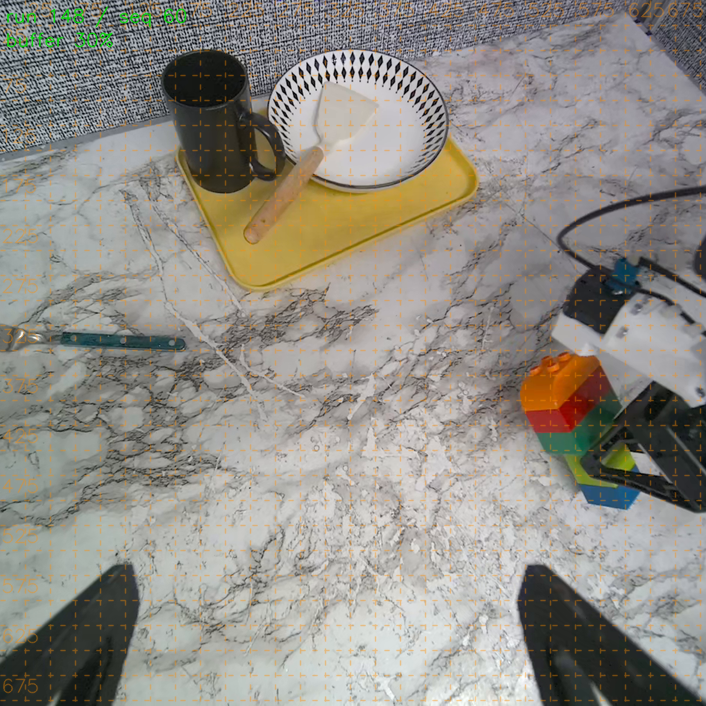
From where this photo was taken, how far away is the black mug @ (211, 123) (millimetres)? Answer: 366 mm
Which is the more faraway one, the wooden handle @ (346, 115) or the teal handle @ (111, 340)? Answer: The wooden handle
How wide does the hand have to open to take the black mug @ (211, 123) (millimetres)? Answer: 75 mm
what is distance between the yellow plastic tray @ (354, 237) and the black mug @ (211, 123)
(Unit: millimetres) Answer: 171 mm
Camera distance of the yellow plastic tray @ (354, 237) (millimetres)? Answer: 424 mm
